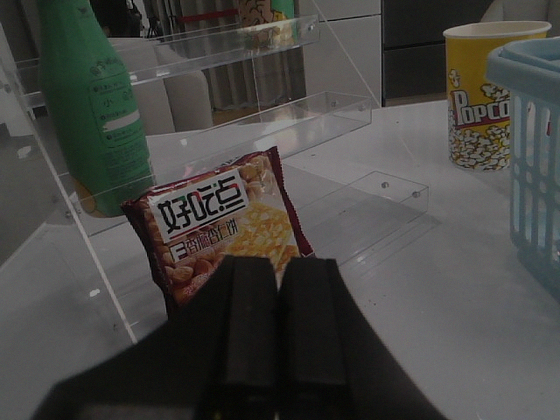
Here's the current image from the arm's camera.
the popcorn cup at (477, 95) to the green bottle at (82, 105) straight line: 447 mm
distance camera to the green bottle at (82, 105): 317 mm
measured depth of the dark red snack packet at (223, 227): 350 mm
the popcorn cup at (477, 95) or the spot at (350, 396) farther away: the popcorn cup at (477, 95)
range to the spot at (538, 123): 320 mm
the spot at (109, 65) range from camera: 323 mm
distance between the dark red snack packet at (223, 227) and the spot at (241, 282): 252 mm
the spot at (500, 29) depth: 575 mm
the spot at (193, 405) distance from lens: 61 mm
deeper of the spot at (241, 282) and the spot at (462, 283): the spot at (462, 283)
